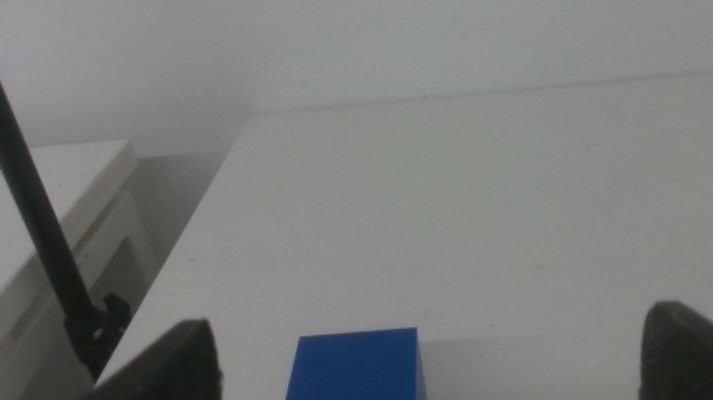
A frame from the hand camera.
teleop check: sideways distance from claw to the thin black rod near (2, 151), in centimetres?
25.6 centimetres to the left, more or less.
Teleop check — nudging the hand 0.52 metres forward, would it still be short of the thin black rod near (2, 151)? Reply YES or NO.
NO
